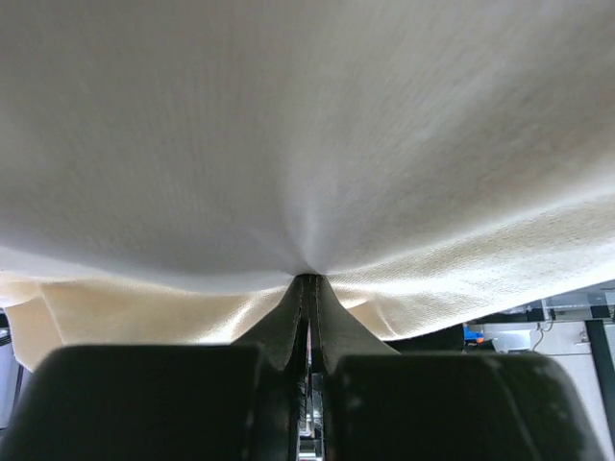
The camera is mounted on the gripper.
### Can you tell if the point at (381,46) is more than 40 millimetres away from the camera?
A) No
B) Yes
B) Yes

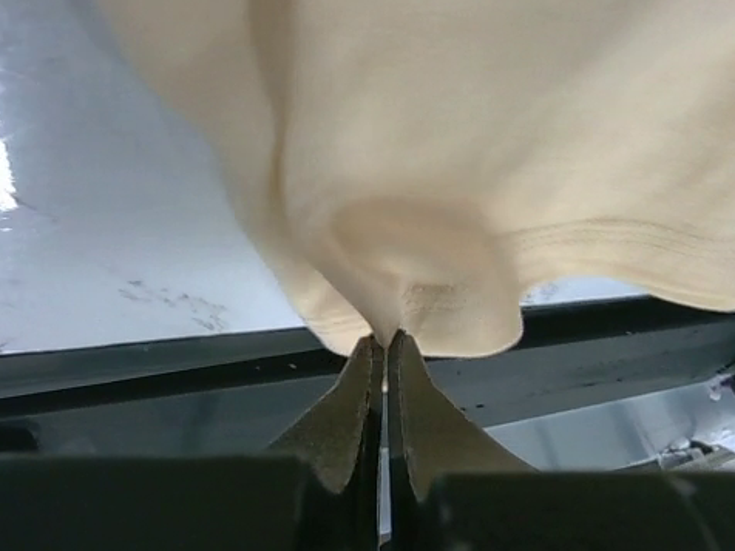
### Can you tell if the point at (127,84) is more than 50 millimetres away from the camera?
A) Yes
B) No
A) Yes

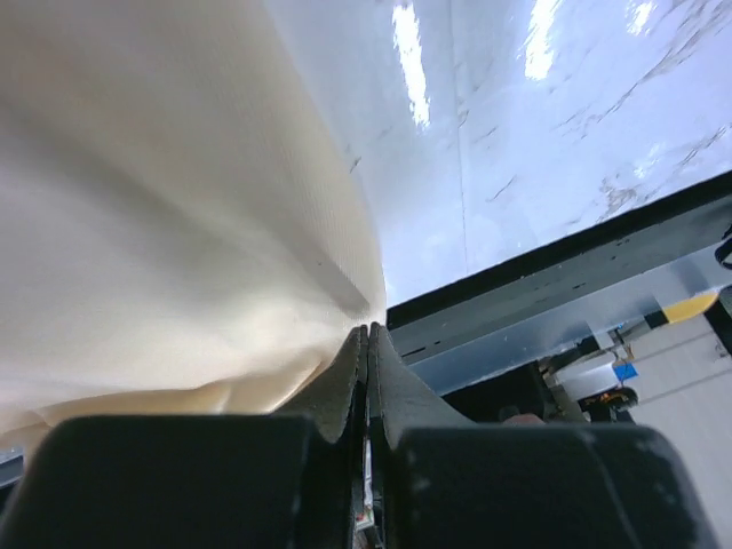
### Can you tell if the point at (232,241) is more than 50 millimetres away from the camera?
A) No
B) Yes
B) Yes

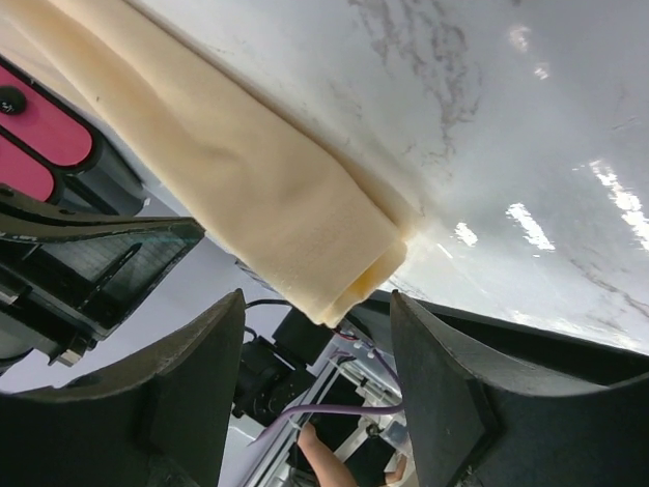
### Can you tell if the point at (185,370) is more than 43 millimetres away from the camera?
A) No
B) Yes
B) Yes

